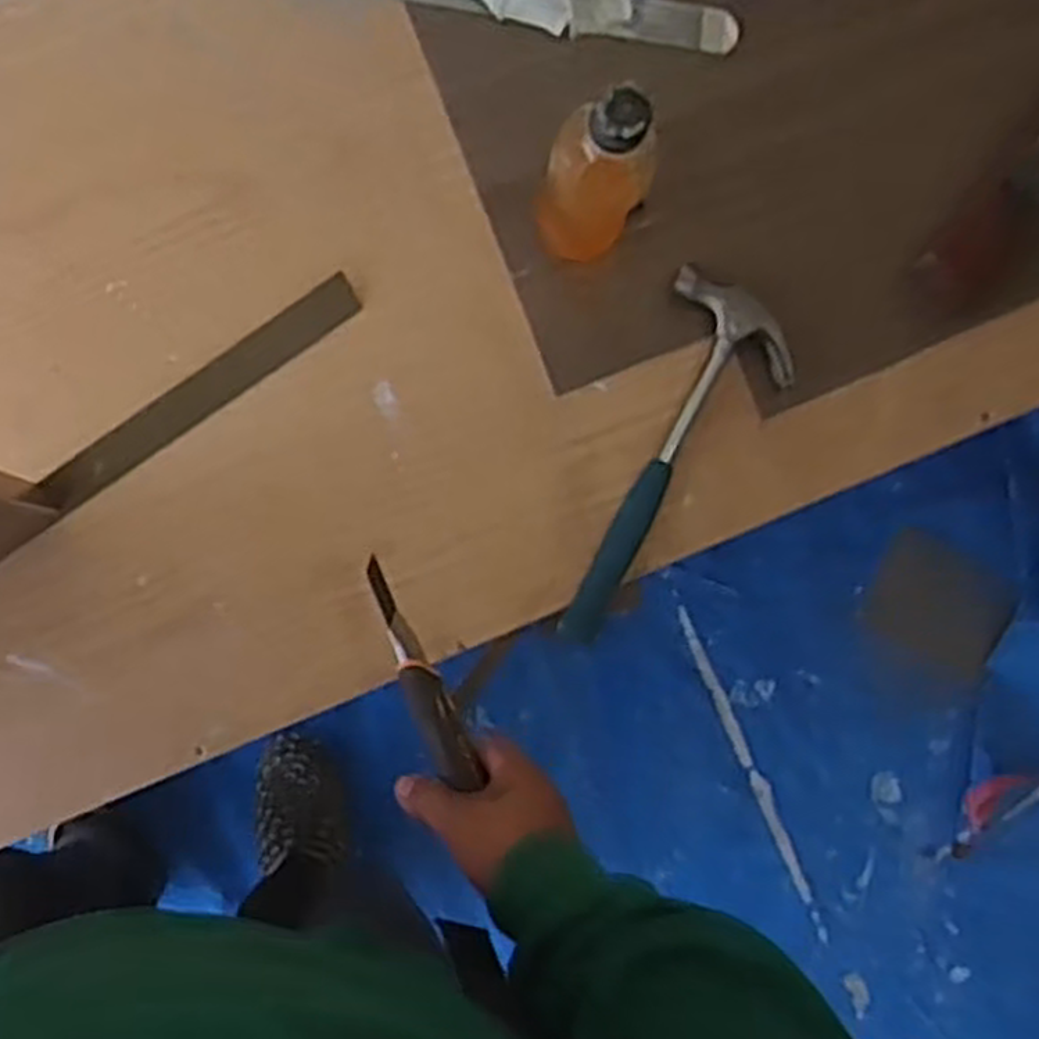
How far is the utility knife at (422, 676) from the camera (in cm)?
65.7
